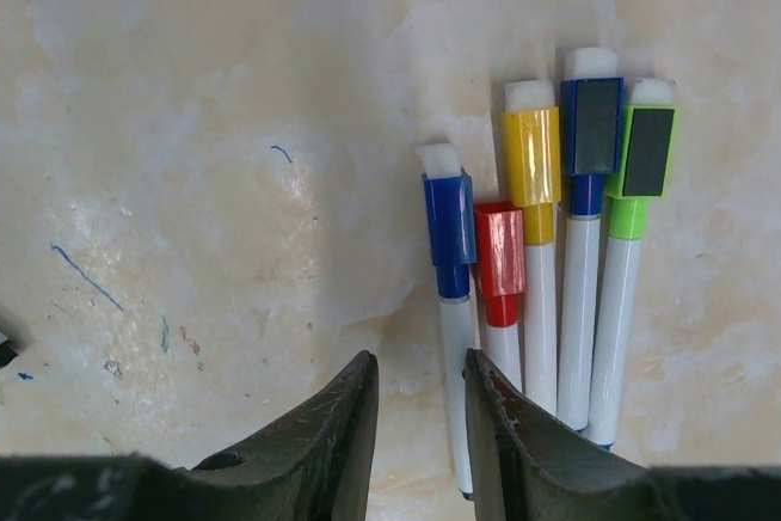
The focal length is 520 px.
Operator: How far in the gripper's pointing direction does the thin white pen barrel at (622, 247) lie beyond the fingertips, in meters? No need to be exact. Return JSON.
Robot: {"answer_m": 0.02}
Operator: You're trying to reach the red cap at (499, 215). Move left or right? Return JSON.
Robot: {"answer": "right"}
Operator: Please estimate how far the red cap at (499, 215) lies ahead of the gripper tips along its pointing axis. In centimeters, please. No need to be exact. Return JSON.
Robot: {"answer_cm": 2}
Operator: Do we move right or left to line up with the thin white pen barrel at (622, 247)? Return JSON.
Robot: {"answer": "right"}
